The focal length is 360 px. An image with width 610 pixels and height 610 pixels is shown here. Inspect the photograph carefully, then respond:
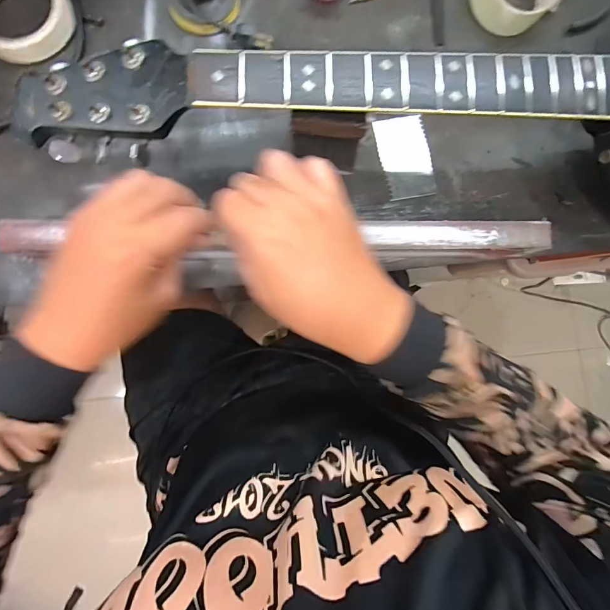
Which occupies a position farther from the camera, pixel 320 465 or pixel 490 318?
pixel 490 318

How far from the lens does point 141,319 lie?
273mm

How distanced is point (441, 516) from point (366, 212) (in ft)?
0.88

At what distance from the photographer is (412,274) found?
44.63 inches

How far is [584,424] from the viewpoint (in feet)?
0.97

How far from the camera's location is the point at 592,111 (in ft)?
0.87

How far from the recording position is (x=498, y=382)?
28.1 cm

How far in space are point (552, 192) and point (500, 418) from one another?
0.26 meters

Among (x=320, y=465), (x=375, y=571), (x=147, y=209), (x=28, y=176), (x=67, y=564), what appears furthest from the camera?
(x=67, y=564)

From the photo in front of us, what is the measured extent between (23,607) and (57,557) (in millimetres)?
109

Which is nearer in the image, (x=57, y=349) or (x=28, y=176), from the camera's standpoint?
(x=57, y=349)

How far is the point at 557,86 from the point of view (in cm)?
26.5

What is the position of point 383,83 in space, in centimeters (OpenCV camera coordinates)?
(6.1, -17.1, 26.1)

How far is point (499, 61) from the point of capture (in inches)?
10.39

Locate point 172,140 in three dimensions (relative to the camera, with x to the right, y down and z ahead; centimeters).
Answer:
(-13.3, -16.8, 35.7)

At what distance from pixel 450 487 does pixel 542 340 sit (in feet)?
3.42

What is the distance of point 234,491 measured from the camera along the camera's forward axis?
11.80 inches

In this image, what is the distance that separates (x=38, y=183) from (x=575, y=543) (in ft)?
1.68

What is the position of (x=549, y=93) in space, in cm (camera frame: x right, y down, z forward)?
(19.5, -16.9, 26.6)

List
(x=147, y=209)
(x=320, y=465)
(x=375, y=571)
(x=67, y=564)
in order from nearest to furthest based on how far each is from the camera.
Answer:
(x=375, y=571) < (x=147, y=209) < (x=320, y=465) < (x=67, y=564)

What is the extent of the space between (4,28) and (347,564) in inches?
22.53

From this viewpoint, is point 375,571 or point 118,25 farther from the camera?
point 118,25

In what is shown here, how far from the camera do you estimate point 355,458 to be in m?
0.32
